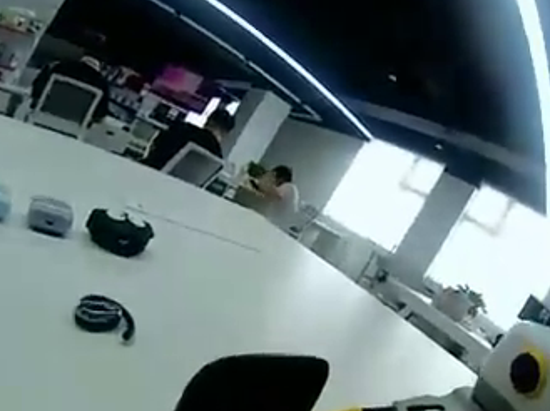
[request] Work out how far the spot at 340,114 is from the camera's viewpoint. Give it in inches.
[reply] Looks like 234.8 in.
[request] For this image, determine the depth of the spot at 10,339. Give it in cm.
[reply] Approximately 13.9 cm.
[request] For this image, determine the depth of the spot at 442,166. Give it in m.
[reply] About 5.084 m.
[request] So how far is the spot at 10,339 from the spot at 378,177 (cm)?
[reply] About 587.6 cm apart.
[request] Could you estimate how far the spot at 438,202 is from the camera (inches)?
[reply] The camera is 192.7 in from the spot at 438,202.
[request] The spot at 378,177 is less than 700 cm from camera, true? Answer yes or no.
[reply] yes
